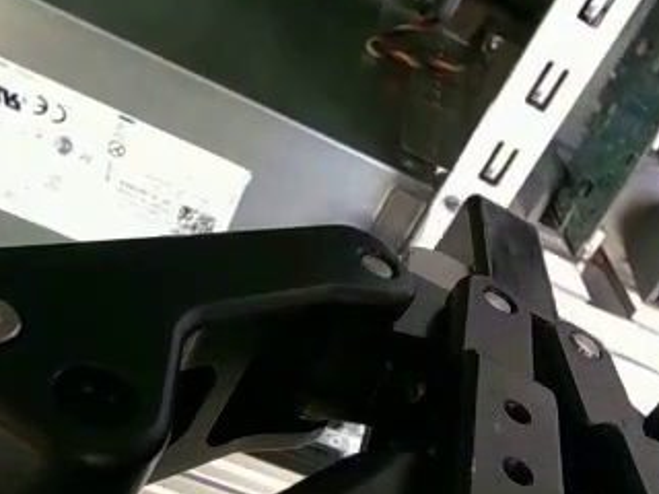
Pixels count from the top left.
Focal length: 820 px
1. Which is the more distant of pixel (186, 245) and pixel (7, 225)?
Pixel (7, 225)
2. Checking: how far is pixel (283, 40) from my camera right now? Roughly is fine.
Approximately 10 inches
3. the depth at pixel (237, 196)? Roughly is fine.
Approximately 9 inches
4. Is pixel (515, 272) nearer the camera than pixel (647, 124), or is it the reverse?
Pixel (515, 272)
